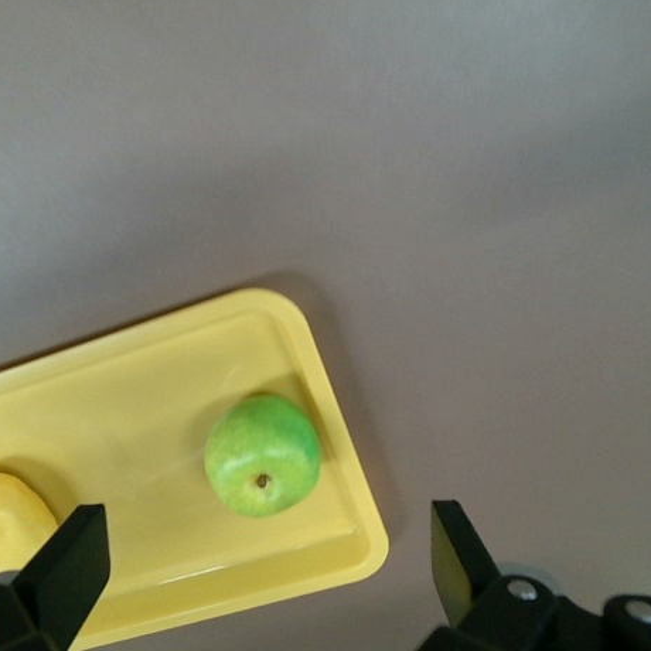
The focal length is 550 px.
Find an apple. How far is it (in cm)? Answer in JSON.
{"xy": [261, 454], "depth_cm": 35.8}
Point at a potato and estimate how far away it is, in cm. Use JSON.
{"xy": [0, 520], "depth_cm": 41.0}
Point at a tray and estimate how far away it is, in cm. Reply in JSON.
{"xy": [132, 396], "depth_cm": 42.0}
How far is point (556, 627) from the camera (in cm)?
9.7
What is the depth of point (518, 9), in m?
0.323
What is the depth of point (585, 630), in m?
0.099
